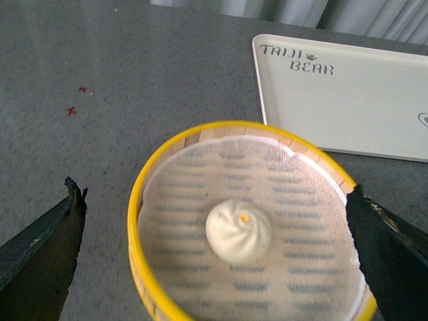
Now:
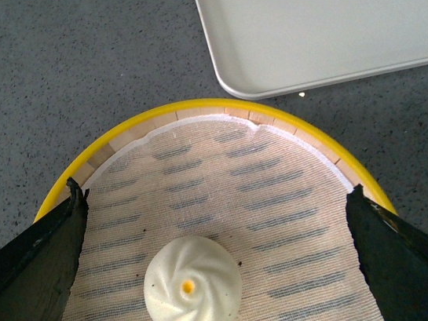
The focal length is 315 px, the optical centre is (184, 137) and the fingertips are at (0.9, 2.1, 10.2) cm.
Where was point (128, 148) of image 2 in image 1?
[207, 142]
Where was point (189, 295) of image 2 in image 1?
[244, 223]
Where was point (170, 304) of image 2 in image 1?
[231, 225]
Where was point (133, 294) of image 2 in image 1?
[193, 229]
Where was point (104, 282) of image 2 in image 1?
[174, 218]
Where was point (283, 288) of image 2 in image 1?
[294, 253]
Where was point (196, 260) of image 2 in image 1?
[250, 208]
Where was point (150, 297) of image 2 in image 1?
[215, 222]
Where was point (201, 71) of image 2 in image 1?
[253, 119]
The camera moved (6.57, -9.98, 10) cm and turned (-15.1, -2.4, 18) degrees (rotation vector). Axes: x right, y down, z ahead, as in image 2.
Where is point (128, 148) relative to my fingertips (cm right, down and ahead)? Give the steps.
Match in image 1: (207, 142)
Lens distortion: small
Corrected for the turn = (207, 142) rotated by (15.1, 2.4, -18) degrees = (208, 49)
Shift in y = 49 - 148 = -99 px
Pixels from centre = 49 - 137 = -88 px
Depth = (focal length × move down - pixels from centre × move ahead) / shift = (315 × (-9.98) - (-88) × 10) / (-99) = (-3143.7 - (-880)) / (-99) = -2263.7 / (-99) = 22.9 cm
Right of the camera = (x - centre x) × depth / focal length = (128 - 184) × 22.9 / 315 = -4.1 cm
Down from the camera = (y - centre y) × depth / focal length = (148 - 137) × 22.9 / 315 = 0.8 cm
From the fingertips = (right, down, depth) - fingertips = (-4.1, 0.8, 22.9) - (0.9, 2.1, 10.2) = (-5.0, -1.3, 12.7) cm
If I closed now, would that point be between the fingertips? no
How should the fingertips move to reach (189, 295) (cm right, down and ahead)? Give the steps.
Match in image 1: (244, 223)
Lens distortion: small
Corrected for the turn = (244, 223) rotated by (15.1, 2.4, -18) degrees = (266, 116)
Shift in y = 116 - 295 = -179 px
Pixels from centre = 116 - 137 = -21 px
Depth = (focal length × move down - pixels from centre × move ahead) / shift = (315 × (-9.98) - (-21) × 10) / (-179) = (-3143.7 - (-210)) / (-179) = -2933.7 / (-179) = 16.4 cm
Right of the camera = (x - centre x) × depth / focal length = (189 - 184) × 16.4 / 315 = 0.3 cm
Down from the camera = (y - centre y) × depth / focal length = (295 - 137) × 16.4 / 315 = 8.2 cm
From the fingertips = (right, down, depth) - fingertips = (0.3, 8.2, 16.4) - (0.9, 2.1, 10.2) = (-0.6, 6.1, 6.2) cm
If I closed now, would that point be between the fingertips? no
